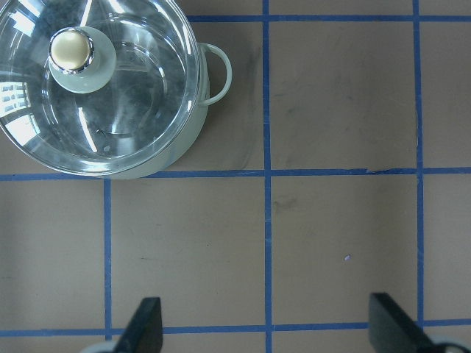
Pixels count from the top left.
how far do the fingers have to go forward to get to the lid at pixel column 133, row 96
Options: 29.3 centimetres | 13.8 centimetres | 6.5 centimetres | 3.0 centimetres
29.3 centimetres
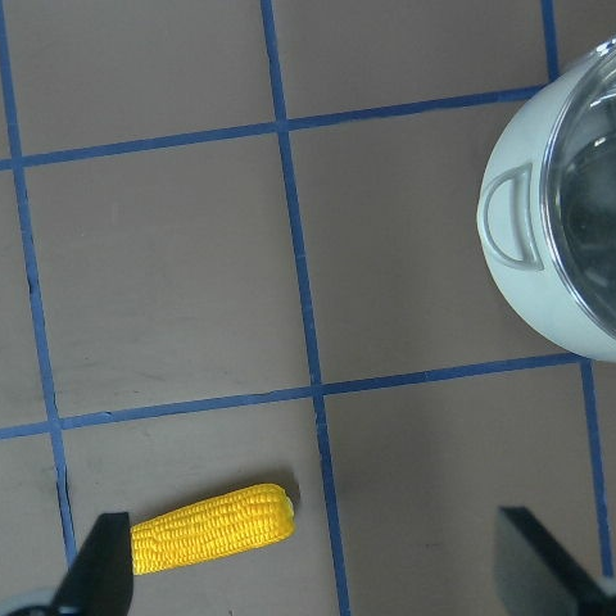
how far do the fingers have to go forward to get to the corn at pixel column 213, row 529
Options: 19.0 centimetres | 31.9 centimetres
31.9 centimetres
